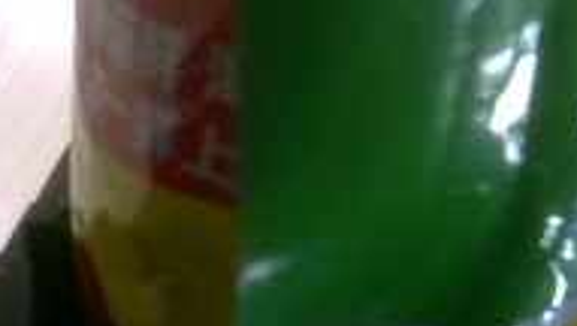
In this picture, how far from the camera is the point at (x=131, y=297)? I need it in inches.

About 2.5 in

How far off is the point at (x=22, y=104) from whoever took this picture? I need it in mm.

About 336 mm

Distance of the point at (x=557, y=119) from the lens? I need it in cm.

About 5.9 cm

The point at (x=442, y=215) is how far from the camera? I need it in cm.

About 5.9 cm

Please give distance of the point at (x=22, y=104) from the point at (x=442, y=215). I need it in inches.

About 12.6 in

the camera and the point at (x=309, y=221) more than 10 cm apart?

Nope

